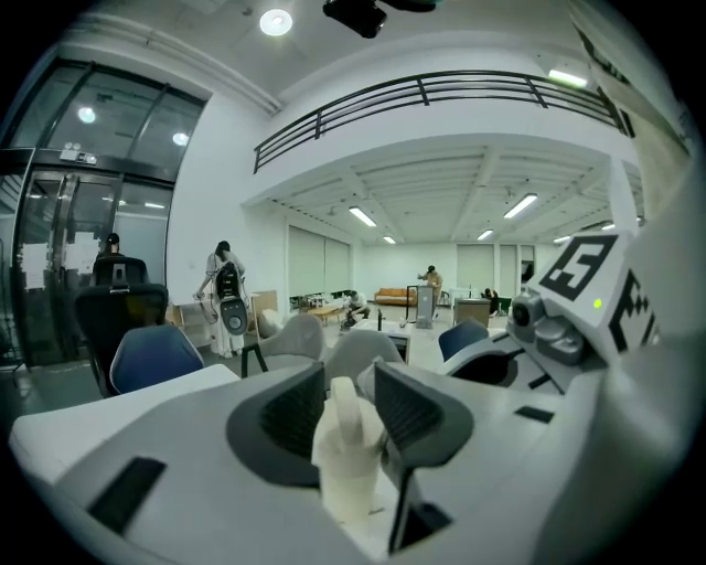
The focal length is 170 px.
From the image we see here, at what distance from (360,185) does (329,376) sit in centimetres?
265.1

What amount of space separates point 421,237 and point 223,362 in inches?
229.83

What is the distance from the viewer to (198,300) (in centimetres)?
166.4

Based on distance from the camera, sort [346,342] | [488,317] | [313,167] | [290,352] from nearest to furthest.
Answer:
[346,342] → [290,352] → [313,167] → [488,317]

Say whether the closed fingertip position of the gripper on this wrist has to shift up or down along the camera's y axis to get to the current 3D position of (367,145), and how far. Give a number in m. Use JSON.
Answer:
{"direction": "up", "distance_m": 1.503}

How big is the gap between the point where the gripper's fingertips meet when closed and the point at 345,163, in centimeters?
215.9

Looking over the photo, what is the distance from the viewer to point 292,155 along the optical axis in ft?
6.294

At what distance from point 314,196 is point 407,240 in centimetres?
364.2

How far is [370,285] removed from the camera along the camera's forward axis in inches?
239.31

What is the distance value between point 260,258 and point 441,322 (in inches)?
181.04

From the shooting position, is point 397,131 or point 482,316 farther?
point 482,316

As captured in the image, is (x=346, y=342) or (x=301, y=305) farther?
(x=301, y=305)

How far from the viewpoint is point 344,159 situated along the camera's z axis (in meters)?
1.621

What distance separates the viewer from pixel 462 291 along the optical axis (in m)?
4.927

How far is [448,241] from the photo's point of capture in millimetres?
4984

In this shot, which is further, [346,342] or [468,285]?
[468,285]

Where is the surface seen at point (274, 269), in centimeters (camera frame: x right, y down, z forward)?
(-161.2, -26.5, 332.0)

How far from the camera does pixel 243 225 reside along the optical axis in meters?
2.635

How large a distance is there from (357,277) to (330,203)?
3.223m

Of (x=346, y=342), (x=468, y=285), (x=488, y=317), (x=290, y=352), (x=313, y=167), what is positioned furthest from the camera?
(x=468, y=285)

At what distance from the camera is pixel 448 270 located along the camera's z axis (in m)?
5.068

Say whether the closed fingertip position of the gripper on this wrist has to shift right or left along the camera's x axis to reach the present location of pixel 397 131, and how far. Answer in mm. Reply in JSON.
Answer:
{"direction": "right", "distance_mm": 466}

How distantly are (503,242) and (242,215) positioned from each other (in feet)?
24.102

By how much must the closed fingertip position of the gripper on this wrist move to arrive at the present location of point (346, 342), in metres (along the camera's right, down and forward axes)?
(-0.025, 0.229, 0.640)

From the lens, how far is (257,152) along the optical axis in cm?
254.6

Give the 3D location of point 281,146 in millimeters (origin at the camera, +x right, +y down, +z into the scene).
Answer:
(-1175, -2338, 2252)

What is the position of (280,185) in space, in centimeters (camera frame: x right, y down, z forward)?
(-101.9, -141.3, 212.5)
